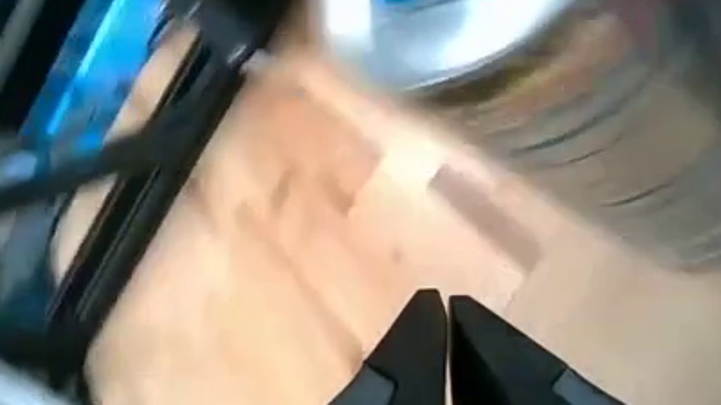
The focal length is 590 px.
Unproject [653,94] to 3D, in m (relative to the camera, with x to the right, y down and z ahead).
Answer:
(0.049, -0.018, 0.094)

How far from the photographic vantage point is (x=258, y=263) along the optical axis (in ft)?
1.302

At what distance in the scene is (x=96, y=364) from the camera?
51.5 centimetres

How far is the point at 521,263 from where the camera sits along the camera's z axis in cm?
26.2

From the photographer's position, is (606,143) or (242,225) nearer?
(606,143)

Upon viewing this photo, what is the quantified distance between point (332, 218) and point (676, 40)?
0.913 feet

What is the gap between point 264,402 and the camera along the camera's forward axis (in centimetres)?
35.4

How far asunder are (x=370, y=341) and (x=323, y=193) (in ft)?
0.339

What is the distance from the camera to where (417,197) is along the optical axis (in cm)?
31.6

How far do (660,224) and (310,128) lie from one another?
290 mm

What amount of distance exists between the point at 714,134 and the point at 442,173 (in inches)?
7.75

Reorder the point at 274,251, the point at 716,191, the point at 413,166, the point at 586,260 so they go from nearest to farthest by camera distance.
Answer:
the point at 716,191 → the point at 586,260 → the point at 413,166 → the point at 274,251

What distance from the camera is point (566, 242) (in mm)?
203

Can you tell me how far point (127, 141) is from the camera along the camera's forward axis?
474 millimetres

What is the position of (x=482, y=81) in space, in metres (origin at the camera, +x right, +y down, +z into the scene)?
(0.017, -0.017, 0.083)

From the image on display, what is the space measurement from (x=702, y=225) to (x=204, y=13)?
0.412 meters

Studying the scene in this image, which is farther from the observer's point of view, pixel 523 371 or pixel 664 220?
pixel 664 220

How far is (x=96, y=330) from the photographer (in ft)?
1.728

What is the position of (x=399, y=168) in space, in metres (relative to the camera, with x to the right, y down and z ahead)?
(0.023, -0.019, 0.332)

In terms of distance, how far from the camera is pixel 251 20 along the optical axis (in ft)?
1.473

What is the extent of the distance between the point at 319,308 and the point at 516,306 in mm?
157

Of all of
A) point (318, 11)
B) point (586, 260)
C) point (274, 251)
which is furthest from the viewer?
point (318, 11)

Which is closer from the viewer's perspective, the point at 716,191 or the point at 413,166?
the point at 716,191
